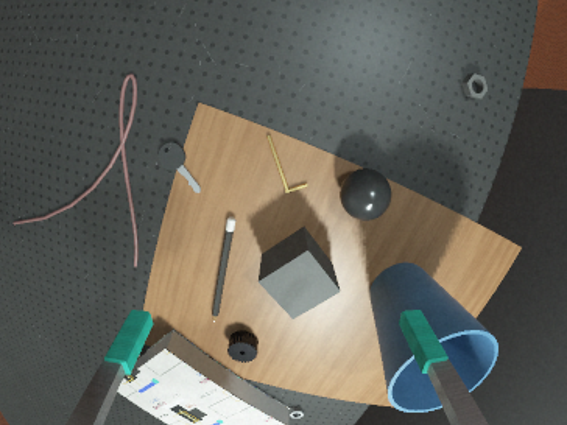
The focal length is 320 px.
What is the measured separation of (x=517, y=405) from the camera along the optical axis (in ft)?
1.313

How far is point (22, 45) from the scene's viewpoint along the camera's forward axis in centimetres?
20.0

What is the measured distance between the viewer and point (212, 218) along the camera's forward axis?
26.0 cm

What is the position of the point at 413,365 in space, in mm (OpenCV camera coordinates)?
(112, 132, 234)

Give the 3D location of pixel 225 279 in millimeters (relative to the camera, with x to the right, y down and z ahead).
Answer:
(-53, 61, 281)

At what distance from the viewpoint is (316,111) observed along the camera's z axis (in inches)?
9.11

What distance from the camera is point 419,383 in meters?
0.216

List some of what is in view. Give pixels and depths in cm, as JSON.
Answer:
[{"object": "hex key", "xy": [281, 170], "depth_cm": 24.3}, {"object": "block", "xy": [298, 274], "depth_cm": 22.8}, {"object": "gear", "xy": [243, 346], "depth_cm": 28.6}, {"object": "nut", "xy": [478, 86], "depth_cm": 21.8}, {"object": "pencil", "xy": [223, 266], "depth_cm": 26.9}, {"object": "cup", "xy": [444, 319], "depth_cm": 18.0}]

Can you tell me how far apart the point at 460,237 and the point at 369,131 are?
5.41 inches

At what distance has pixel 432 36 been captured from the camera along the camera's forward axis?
0.208m

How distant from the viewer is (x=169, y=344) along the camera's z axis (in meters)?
0.283

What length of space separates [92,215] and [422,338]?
0.284 m

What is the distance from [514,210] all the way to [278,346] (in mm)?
610

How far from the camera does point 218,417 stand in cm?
31.4
